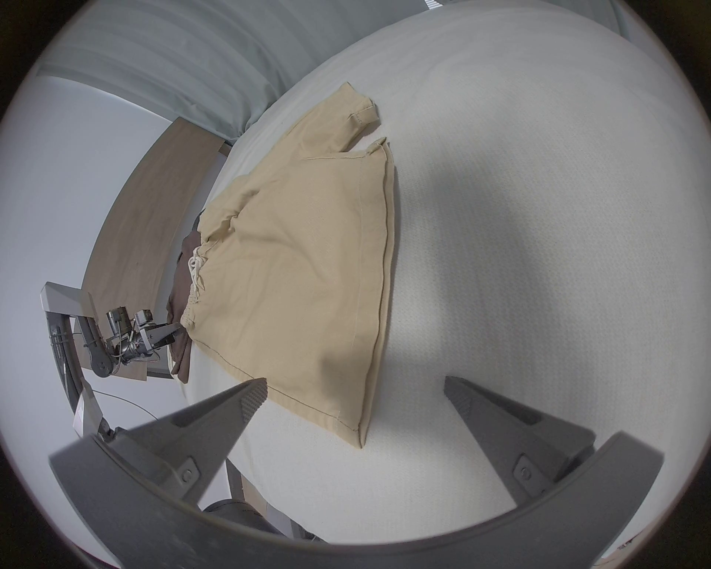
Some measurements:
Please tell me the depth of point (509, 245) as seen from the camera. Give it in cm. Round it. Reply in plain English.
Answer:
I'd estimate 8 cm.
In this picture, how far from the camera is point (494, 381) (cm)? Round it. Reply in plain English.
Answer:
Its depth is about 7 cm.
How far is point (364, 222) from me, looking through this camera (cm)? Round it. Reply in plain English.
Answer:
13 cm.
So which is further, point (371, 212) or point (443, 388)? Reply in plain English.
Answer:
Point (371, 212) is further away.
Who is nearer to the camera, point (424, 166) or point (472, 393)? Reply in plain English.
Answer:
point (472, 393)
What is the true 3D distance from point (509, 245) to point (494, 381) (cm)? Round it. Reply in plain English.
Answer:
About 7 cm.
